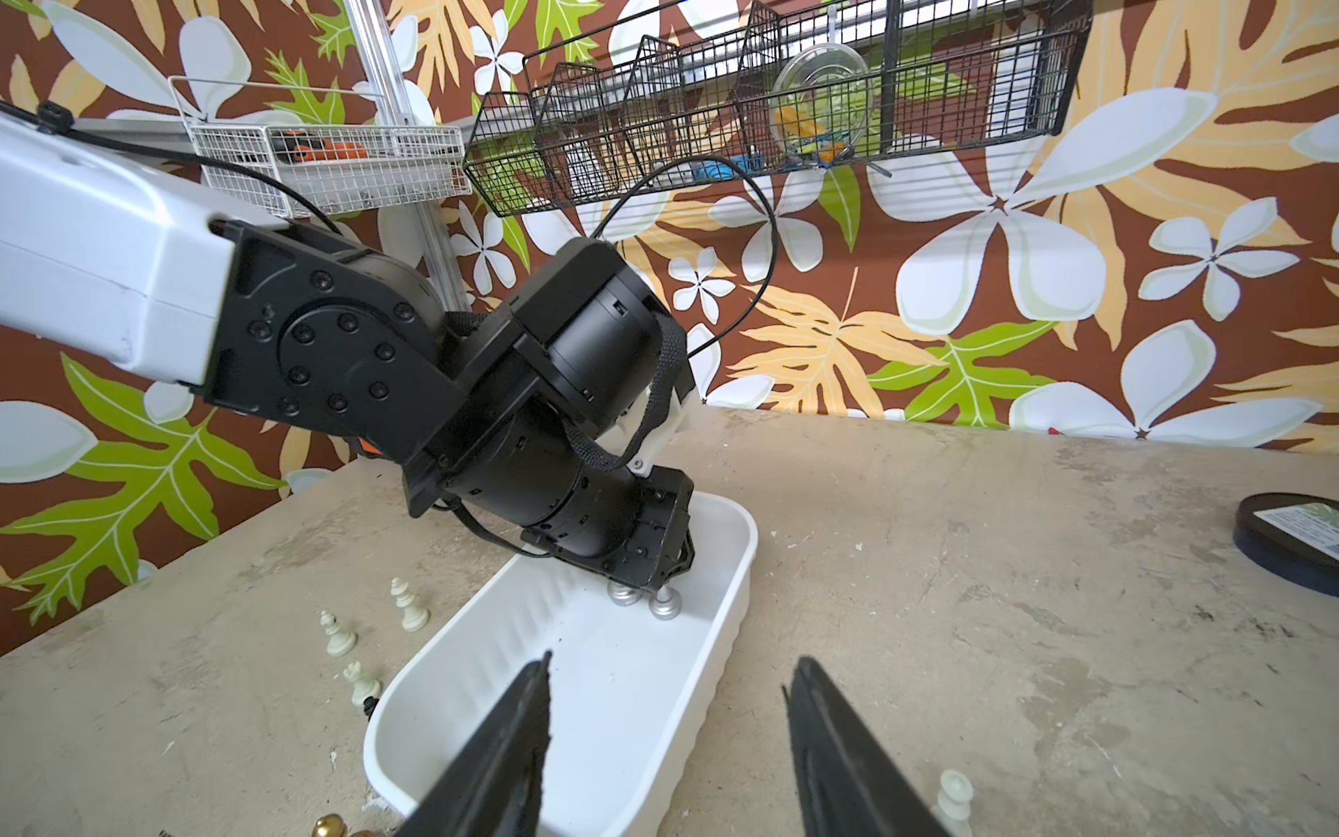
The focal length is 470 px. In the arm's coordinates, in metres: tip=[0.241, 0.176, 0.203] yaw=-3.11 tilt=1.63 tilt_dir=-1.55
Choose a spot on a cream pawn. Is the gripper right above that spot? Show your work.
Cream pawn: pixel (952, 794)
Going straight down, the gripper lands: below the image
Offset right in the image: about 0.102 m
Offset up in the image: about 0.062 m
Image right, in the arm's axes = (cos(yaw), sin(yaw)) = (cos(-3.11), sin(-3.11)) = (-1.000, -0.032)
Image up, in the arm's axes = (-sin(yaw), cos(yaw)) = (0.032, -1.000)
Move = offset right * image right + offset up * image up = 0.102 * (-1.000, -0.032) + 0.062 * (0.032, -1.000) = (-0.100, -0.065) m
Goal = tip + move = (0.241, 0.176) + (-0.100, -0.065) = (0.141, 0.111) m
Length of the move = sqrt((-0.100)^2 + (-0.065)^2) = 0.119 m
Lined up (within 0.02 m)? 0.119 >= 0.02, so no
